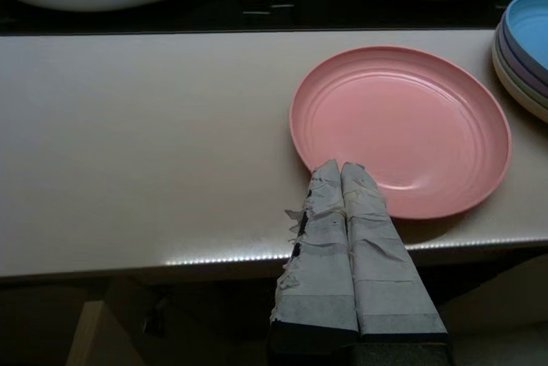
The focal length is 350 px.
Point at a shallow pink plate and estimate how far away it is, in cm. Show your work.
Position in the image: (401, 127)
Endpoints: (306, 75), (499, 183)
Span in pixels = √((499 - 306)² + (183 - 75)²) = 221 px
Actual span ≈ 19.9 cm
Depth = focal length · actual span / span in pixels = 350 · 19.9 / 221 = 31.5 cm
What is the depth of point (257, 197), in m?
0.299
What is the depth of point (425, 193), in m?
0.306
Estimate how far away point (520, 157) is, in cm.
33.5
